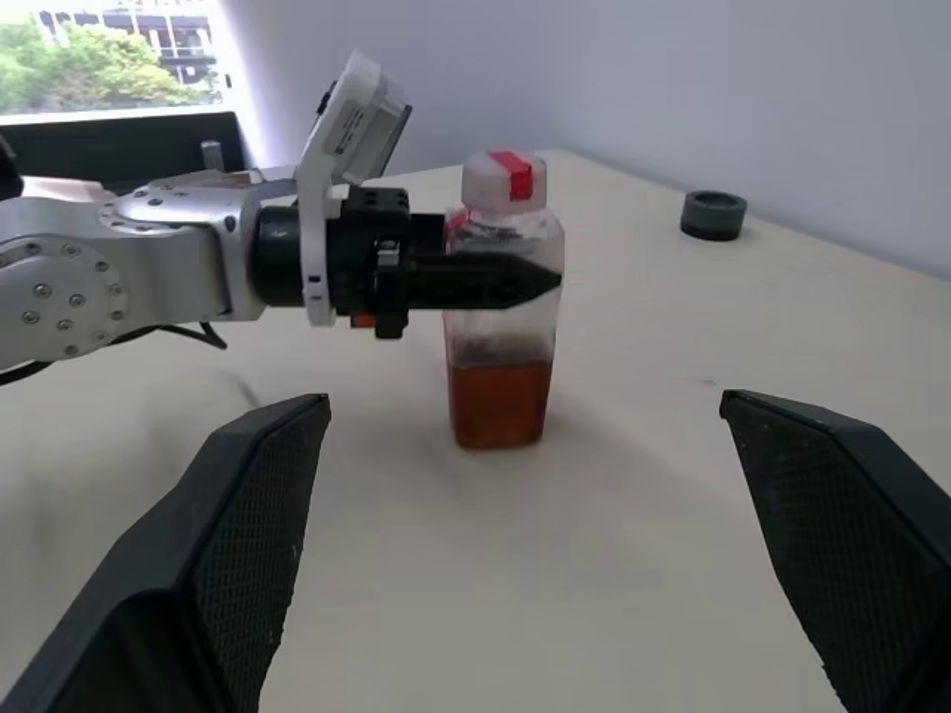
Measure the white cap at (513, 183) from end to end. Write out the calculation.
Real size: about 4.0 cm
Edges: (462, 183), (546, 183)
Size in the image = 546 - 462 = 84 px
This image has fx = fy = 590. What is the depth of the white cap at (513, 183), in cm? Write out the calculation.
Distance from the camera = focal length * real size / size in the image = 590 * 4.0 / 84 = 28.1 cm
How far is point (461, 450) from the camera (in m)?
0.339
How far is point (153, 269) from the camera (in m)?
0.252
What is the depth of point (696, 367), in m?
0.416
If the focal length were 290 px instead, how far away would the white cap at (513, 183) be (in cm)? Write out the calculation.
Distance from the camera = focal length * real size / size in the image = 290 * 4.0 / 84 = 13.8 cm
